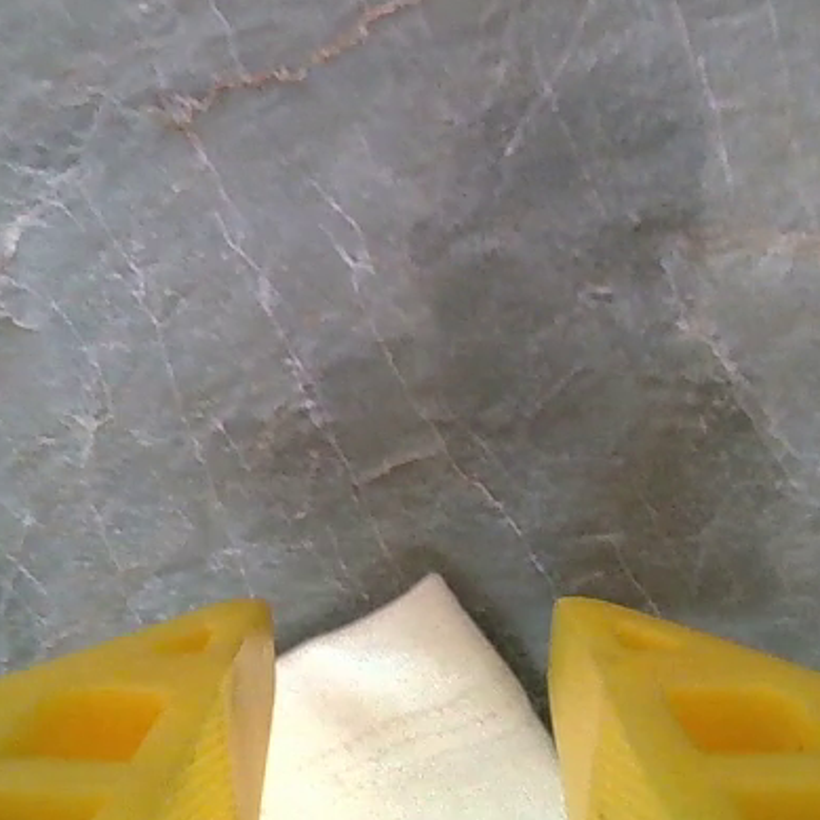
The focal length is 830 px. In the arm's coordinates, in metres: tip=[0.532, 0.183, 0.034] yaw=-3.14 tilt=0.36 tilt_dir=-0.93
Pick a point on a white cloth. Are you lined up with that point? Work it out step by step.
White cloth: pixel (407, 734)
Spot straight below the gripper: (430, 593)
Offset right in the picture ~ -0.003 m
Offset up in the picture ~ -0.020 m
Picture right, in the arm's axes = (cos(yaw), sin(yaw)) = (cos(-3.14), sin(-3.14)) = (-1.000, -0.002)
Picture up, in the arm's axes = (-sin(yaw), cos(yaw)) = (0.002, -1.000)
Move = offset right * picture right + offset up * picture up = -0.003 * (-1.000, -0.002) + (-0.020) * (0.002, -1.000) = (0.003, 0.020) m
Goal = tip + move = (0.532, 0.183) + (0.003, 0.020) = (0.535, 0.203) m
Distance to move = sqrt(0.003**2 + 0.020**2) = 0.02022 m
Lined up (within 0.02 m)? 0.02022 >= 0.02, so no
